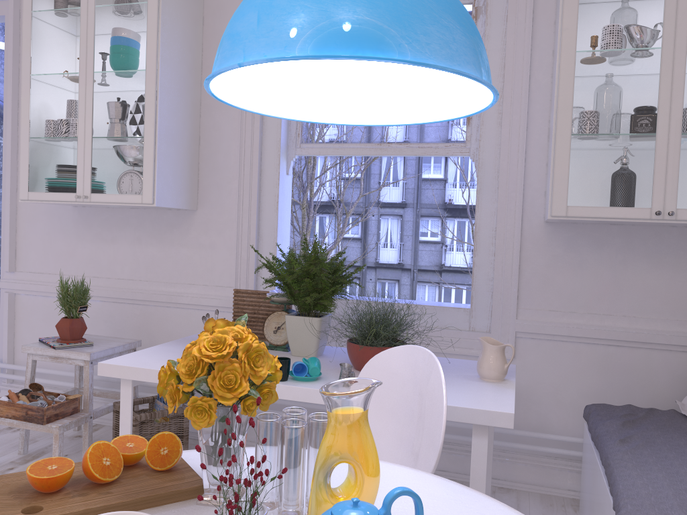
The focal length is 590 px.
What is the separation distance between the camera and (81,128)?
297 cm

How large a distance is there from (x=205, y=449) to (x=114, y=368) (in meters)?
1.27

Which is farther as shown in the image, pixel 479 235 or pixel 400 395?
pixel 479 235

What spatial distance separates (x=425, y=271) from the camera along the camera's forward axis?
20.5 feet

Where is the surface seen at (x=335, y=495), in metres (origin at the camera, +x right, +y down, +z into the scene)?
(-0.01, 0.40, 1.00)

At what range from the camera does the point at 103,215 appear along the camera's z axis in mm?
3418

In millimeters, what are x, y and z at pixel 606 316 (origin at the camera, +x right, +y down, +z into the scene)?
(1180, 263, 2667)

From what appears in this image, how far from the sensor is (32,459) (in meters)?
2.85

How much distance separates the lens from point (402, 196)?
6298mm

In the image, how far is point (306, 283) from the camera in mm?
2448

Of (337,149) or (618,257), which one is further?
(337,149)

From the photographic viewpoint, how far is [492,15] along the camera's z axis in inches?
111

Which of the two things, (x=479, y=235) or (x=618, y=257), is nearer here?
(x=618, y=257)

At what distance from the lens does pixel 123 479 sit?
1151 millimetres

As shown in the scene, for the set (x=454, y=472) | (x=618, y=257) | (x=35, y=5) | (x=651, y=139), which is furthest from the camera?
(x=35, y=5)

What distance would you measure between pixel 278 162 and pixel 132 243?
975mm

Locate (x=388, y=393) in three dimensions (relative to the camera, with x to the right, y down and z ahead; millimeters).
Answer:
(131, 395, 1720)

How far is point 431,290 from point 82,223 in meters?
3.73

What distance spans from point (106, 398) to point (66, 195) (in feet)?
3.97

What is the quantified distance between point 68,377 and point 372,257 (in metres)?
3.55

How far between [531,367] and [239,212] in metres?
1.66

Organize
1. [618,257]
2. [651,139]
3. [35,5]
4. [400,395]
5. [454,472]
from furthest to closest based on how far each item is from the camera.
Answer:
[35,5] → [454,472] → [618,257] → [651,139] → [400,395]

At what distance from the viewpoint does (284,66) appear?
1.36 metres
